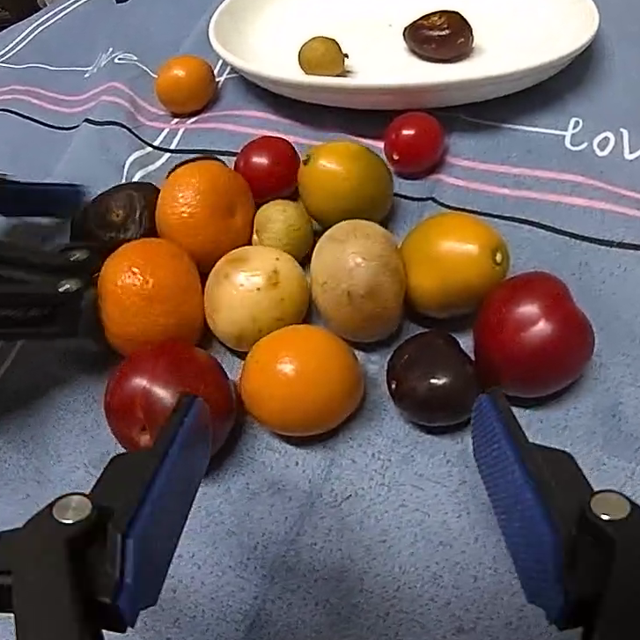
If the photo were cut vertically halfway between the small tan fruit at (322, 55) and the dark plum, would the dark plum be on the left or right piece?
Right.
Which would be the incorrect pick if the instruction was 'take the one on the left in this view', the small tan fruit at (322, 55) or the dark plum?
The dark plum.
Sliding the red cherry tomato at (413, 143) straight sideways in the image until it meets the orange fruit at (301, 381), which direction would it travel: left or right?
Left.
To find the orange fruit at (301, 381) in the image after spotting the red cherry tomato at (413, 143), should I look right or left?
Left.
